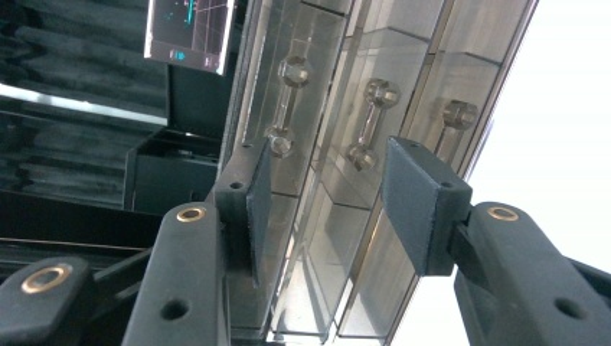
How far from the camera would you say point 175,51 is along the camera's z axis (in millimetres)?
1309

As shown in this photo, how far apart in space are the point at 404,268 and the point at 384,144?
0.217 ft

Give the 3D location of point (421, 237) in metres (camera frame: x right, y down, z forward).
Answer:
(0.029, 0.016, 0.079)

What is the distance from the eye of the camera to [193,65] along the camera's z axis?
52.73 inches

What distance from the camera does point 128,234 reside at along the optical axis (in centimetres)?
104.6

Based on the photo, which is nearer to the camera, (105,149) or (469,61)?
(469,61)

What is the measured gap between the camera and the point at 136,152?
3.997 feet

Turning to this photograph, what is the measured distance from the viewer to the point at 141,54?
1.612 meters

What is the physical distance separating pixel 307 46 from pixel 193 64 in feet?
4.543

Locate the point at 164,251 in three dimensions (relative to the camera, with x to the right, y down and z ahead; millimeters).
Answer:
(-28, 16, 63)

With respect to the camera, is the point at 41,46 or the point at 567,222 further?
the point at 41,46

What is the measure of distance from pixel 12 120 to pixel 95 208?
1082 millimetres

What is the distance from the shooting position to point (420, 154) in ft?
0.290

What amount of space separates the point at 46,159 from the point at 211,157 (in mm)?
927

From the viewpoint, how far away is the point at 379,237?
144mm

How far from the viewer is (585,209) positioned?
0.304 ft

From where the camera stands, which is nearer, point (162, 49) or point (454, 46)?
point (454, 46)
